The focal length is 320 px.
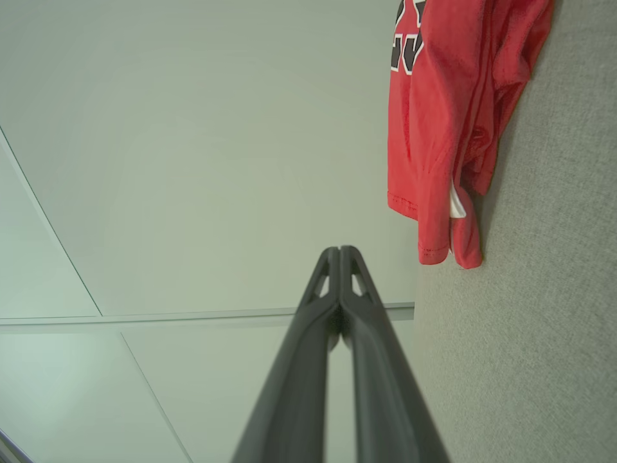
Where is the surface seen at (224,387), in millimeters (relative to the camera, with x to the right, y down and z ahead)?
(-275, 518, 1070)

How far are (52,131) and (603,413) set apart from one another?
92.5cm

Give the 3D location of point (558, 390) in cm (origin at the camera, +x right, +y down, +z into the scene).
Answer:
(13.2, 8.4, 15.4)

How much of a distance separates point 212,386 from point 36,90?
928 mm

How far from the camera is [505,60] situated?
0.167 m

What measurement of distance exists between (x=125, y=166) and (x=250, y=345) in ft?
1.960

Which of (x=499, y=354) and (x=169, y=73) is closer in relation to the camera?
(x=499, y=354)

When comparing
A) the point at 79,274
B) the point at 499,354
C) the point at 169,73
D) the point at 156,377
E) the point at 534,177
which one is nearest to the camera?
the point at 534,177

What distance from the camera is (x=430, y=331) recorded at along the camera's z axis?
337 millimetres

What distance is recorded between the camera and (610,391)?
125 mm

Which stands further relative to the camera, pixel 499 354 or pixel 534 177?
pixel 499 354

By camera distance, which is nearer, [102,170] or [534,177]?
[534,177]

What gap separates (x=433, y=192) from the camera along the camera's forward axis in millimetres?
217

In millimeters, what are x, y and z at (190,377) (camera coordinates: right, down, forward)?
(-378, 471, 1048)

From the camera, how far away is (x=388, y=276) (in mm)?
850

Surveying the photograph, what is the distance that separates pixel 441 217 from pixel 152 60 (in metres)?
0.633

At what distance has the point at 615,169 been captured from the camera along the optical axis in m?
0.112

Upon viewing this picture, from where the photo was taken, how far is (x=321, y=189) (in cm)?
72.6

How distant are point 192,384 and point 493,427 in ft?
3.457

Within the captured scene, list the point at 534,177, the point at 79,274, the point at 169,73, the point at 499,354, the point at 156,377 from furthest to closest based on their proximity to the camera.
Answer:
1. the point at 156,377
2. the point at 79,274
3. the point at 169,73
4. the point at 499,354
5. the point at 534,177

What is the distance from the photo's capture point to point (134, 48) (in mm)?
600

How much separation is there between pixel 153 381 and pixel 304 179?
0.859 m

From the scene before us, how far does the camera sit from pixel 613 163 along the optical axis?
0.112m
